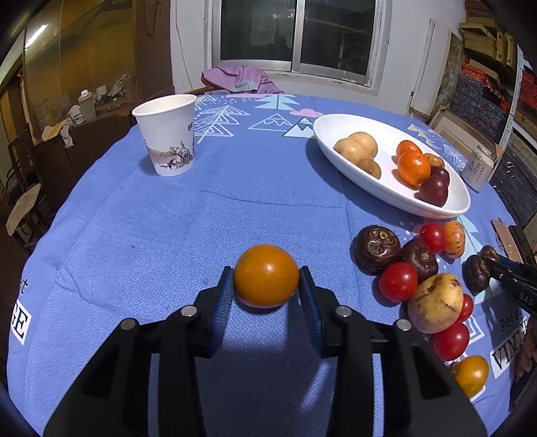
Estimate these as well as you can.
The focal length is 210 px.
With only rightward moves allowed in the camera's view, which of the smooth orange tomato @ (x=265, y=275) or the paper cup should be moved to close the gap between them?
the paper cup
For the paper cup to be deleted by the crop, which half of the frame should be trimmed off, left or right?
left
